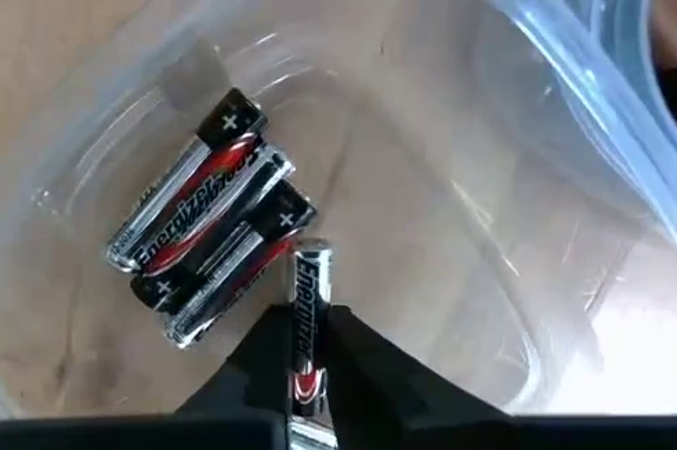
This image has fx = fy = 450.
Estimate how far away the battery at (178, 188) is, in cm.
9.3
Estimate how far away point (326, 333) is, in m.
0.092
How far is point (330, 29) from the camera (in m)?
0.093
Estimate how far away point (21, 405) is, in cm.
10.7
